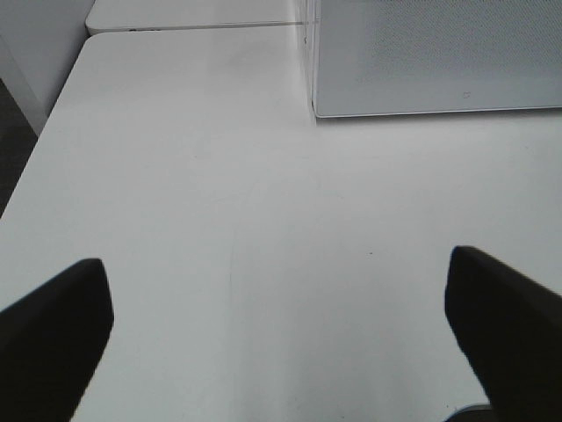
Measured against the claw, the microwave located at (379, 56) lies right.
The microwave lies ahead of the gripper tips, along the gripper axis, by 39.8 centimetres.
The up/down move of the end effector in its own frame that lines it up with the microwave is 4.1 centimetres up.
